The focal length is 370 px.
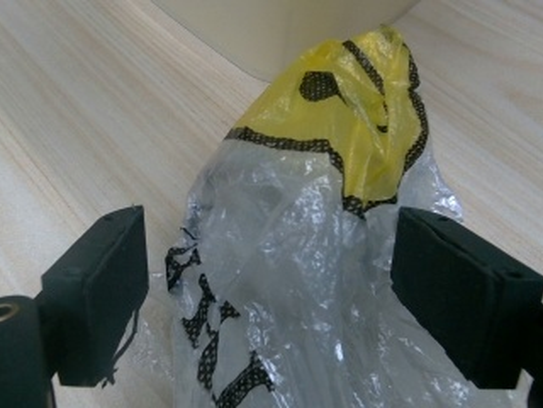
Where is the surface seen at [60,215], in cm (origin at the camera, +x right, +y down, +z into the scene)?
(-7.6, 0.4, 12.6)

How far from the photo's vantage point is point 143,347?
111 mm

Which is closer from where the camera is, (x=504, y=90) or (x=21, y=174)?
(x=21, y=174)

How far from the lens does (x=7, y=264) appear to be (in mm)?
117

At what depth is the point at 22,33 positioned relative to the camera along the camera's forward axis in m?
0.161

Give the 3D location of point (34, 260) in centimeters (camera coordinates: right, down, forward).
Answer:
(-8.1, 1.9, 11.8)

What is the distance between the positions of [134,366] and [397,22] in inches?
7.15

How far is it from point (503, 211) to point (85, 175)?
15.4cm

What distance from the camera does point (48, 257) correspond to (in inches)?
4.70

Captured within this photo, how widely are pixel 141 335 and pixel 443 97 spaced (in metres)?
0.149

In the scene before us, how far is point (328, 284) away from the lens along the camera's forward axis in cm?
7.8

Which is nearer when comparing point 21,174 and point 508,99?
point 21,174

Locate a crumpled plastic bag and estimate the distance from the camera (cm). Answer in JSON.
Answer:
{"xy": [302, 230], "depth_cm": 7.9}

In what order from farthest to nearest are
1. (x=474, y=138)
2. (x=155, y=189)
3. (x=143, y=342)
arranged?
(x=474, y=138) → (x=155, y=189) → (x=143, y=342)

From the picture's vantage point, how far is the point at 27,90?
0.147 m

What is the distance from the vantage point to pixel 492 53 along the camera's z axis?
174 millimetres

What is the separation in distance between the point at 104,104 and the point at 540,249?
0.563ft

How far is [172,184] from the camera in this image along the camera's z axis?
0.441ft
